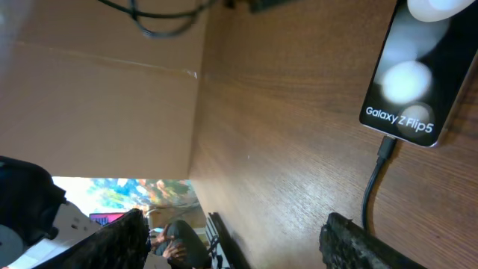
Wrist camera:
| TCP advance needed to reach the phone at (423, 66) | 118 mm |
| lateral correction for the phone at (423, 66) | right |
